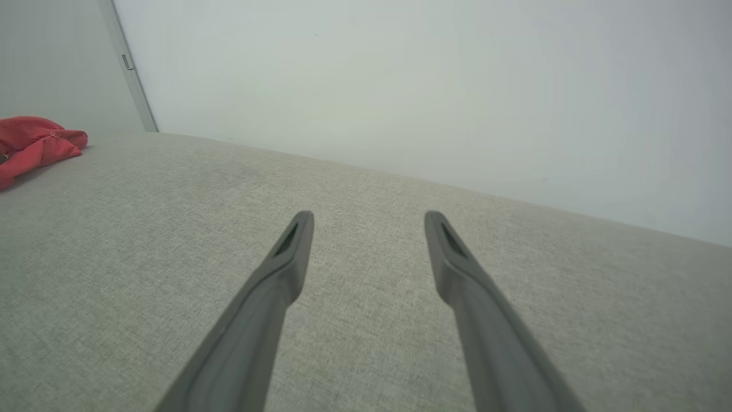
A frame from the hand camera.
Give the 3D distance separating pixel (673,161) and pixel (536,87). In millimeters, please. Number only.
216
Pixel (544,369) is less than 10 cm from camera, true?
Yes
